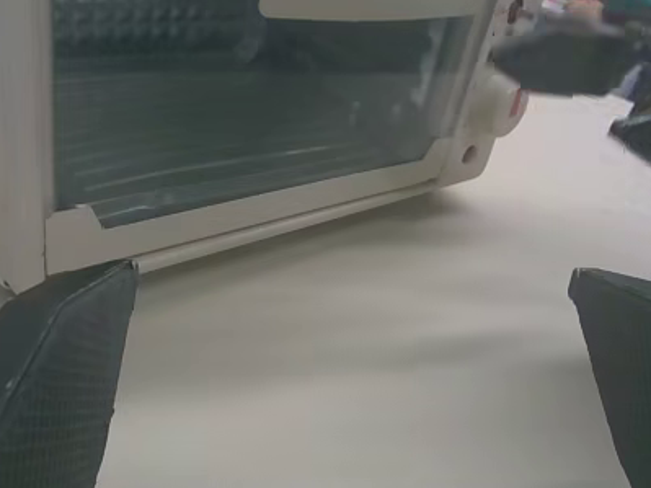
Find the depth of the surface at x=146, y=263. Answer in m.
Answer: about 0.279 m
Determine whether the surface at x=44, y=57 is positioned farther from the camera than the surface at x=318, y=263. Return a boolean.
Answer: false
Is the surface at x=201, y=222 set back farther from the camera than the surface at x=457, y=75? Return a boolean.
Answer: false
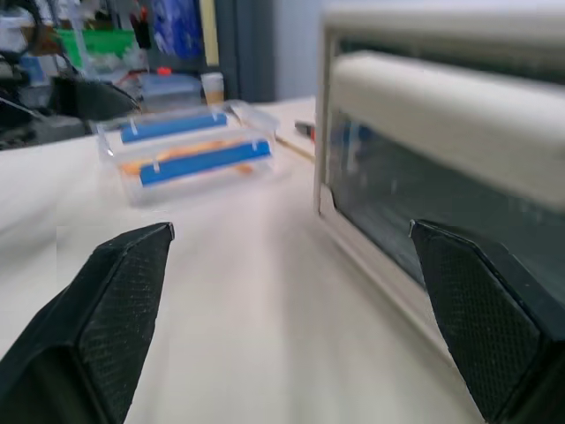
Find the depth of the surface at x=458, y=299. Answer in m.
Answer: about 0.076 m
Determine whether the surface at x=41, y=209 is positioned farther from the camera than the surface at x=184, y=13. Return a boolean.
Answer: false
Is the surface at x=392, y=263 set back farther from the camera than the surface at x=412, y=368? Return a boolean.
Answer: true
